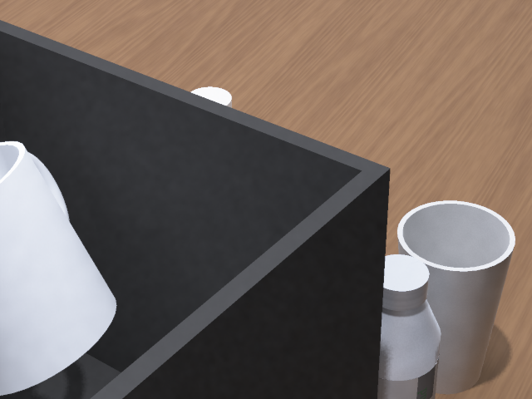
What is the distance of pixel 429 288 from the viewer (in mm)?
666

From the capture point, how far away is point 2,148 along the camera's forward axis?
1.898ft

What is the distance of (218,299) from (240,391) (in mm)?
50

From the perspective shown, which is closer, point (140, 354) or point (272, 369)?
point (272, 369)

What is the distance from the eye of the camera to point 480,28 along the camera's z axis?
110.6 centimetres

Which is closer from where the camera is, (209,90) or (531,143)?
(209,90)

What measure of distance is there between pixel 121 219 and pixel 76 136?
52mm

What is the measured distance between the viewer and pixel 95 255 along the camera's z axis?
0.688 meters

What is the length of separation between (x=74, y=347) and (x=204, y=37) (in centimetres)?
58.7

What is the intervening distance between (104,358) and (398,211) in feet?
0.840

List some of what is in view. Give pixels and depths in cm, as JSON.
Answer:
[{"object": "cup", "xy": [460, 288], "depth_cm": 65.9}, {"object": "bottle", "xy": [407, 332], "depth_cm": 60.7}]

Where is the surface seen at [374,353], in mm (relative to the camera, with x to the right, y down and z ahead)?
(54, 76, 585)

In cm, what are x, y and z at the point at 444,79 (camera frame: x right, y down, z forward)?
(15.5, -10.4, 103.0)

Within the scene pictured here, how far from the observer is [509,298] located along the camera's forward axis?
79.0 cm

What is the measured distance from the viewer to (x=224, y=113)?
566 mm

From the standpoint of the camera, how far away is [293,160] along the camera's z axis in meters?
0.548

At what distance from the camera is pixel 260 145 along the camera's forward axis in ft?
1.827

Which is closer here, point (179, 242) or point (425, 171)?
point (179, 242)
